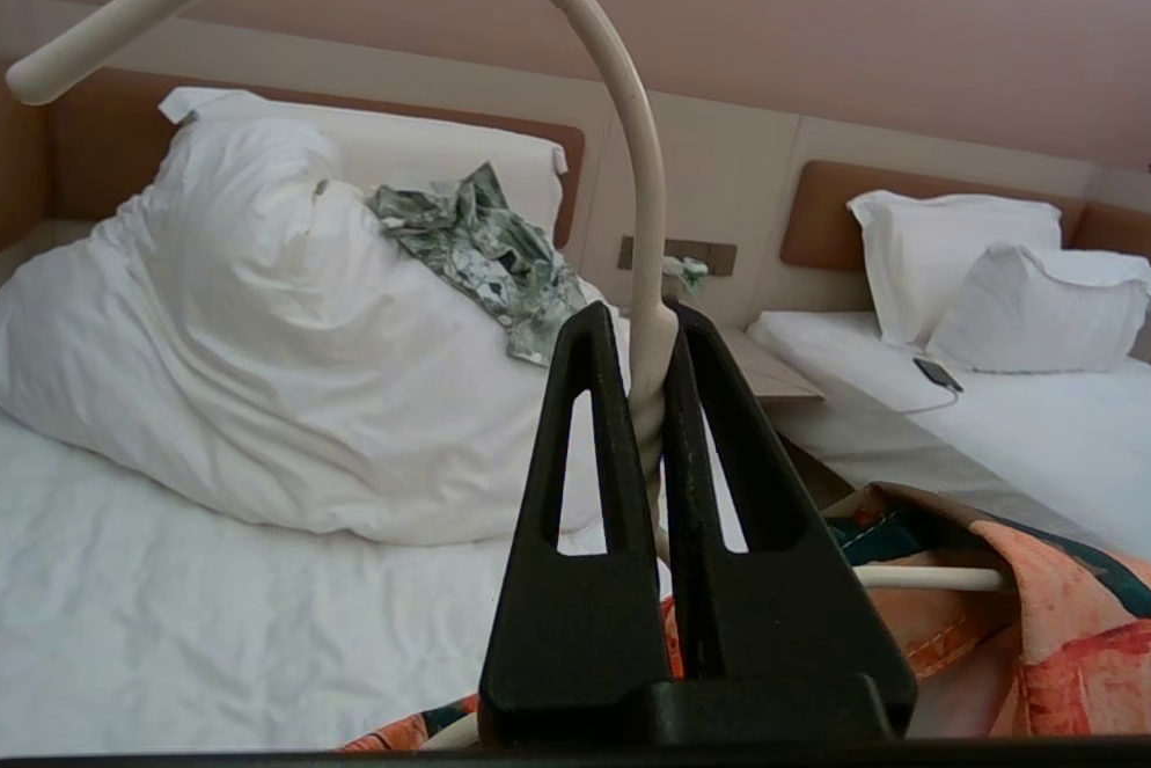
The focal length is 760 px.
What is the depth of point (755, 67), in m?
1.896
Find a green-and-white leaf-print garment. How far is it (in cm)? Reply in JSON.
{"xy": [479, 246], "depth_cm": 101.2}
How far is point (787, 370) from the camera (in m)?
1.909
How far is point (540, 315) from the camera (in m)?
0.987
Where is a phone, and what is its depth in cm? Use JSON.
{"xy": [938, 374], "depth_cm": 180.3}
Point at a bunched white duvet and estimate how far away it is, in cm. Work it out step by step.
Pixel: (255, 339)
Endpoints: (209, 507), (352, 185)
Apparent size = √((352 − 209)² + (507 − 185)²) = 352 px
Real size ≈ 45.2 cm
Distance from the camera = focal length × real size ÷ apparent size = 760 × 45.2 ÷ 352 = 97.6 cm
